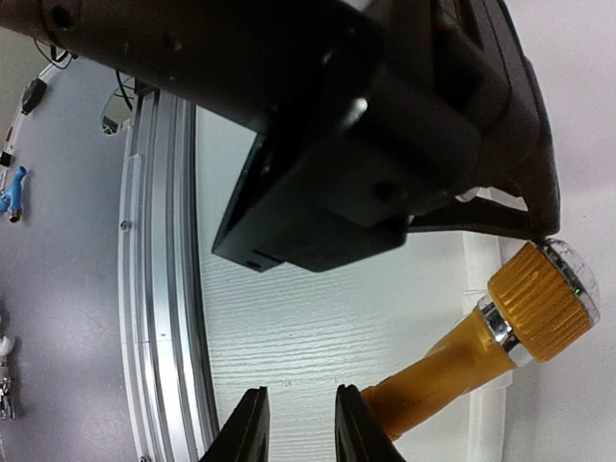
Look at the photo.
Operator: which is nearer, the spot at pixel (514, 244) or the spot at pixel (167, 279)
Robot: The spot at pixel (514, 244), by the look of it.
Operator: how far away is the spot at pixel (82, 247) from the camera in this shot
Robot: About 34.8 cm.
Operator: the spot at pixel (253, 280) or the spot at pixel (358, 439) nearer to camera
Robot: That would be the spot at pixel (358, 439).
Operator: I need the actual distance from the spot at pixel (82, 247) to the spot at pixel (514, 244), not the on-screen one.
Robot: It comes to 44.9 cm.
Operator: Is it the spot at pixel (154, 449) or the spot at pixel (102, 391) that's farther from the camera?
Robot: The spot at pixel (102, 391) is deeper.
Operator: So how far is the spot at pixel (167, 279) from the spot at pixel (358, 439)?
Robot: About 26.3 cm, straight-line.
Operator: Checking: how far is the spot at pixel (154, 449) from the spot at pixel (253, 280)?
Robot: Roughly 19.7 cm.
